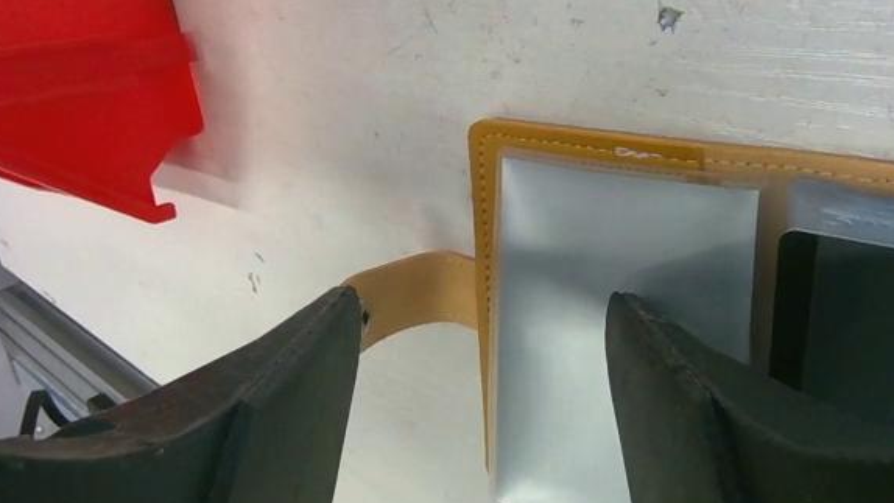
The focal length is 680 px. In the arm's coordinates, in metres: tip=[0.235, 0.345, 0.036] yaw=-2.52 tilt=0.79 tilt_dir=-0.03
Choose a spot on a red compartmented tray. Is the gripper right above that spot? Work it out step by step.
Red compartmented tray: at (16, 52)
Spot straight below the gripper: (519, 280)
Offset right in the image ≈ -0.143 m
Offset up in the image ≈ 0.043 m
Image right, in the arm's axes = (cos(yaw), sin(yaw)) = (cos(-2.52), sin(-2.52)) = (-0.813, -0.582)
Image up, in the arm's axes = (-sin(yaw), cos(yaw)) = (0.582, -0.813)
Move = offset right · image right + offset up · image up = -0.143 · (-0.813, -0.582) + 0.043 · (0.582, -0.813) = (0.141, 0.048) m
New position = tip + move = (0.235, 0.345) + (0.141, 0.048) = (0.376, 0.393) m
Distance to move = √(0.141² + 0.048²) = 0.149 m
Lined up (within 0.02 m)? 0.149 ≥ 0.02, so no
